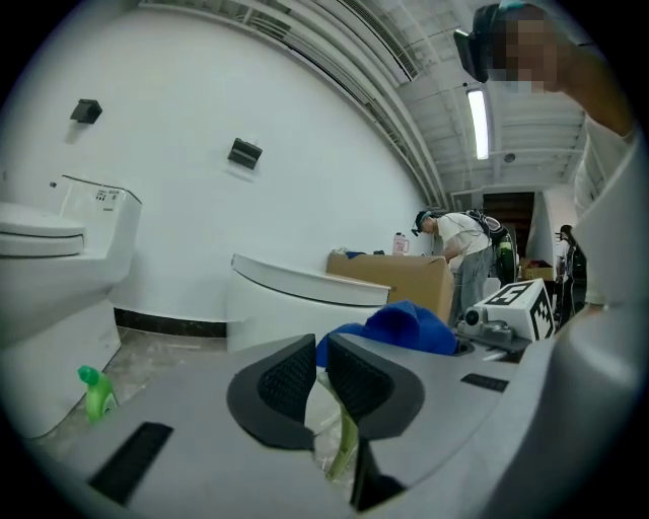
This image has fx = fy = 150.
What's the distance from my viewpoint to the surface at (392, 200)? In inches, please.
Approximately 75.1 in.
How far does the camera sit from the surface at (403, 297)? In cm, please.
Somewhere near 72.7 cm.
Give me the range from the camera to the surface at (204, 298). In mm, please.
Depth: 680 mm.
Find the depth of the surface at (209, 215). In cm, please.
68.0 cm, roughly.
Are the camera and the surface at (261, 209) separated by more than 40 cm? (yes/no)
yes
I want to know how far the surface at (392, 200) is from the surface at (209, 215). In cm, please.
Straight line: 207.1 cm.
